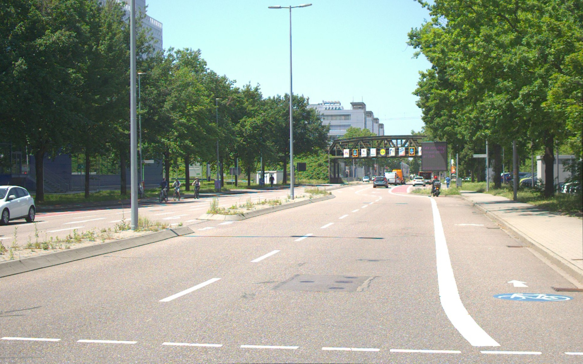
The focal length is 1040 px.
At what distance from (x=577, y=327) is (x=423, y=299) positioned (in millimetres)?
2821

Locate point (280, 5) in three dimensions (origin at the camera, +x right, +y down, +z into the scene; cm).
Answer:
(-47, -901, 5467)

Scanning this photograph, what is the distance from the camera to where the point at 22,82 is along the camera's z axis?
59183mm

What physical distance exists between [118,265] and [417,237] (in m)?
10.9

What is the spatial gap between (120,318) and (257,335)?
1.77 meters

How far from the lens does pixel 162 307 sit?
39.0 feet

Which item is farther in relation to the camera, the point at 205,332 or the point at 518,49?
the point at 518,49

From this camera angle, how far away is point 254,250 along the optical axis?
2124 centimetres

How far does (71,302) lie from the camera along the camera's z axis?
1225 centimetres

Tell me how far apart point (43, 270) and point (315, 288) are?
14.9ft

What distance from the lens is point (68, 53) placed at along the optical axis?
63.1 meters

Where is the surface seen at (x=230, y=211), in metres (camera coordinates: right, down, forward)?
(-1.95, 1.11, 34.67)

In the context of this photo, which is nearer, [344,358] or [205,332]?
[344,358]

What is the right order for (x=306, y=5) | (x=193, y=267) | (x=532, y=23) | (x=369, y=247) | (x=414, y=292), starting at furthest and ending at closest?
(x=306, y=5) → (x=532, y=23) → (x=369, y=247) → (x=193, y=267) → (x=414, y=292)

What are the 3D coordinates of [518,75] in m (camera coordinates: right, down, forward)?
(9.64, -4.30, 43.74)

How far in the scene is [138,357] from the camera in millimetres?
8669

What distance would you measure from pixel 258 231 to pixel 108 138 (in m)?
52.1

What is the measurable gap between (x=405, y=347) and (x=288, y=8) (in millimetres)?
46661

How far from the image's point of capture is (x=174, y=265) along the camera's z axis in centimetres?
1773

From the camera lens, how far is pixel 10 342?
9201 millimetres

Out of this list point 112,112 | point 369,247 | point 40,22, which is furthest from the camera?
point 112,112

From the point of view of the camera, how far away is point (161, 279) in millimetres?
15275

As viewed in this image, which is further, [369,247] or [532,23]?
[532,23]
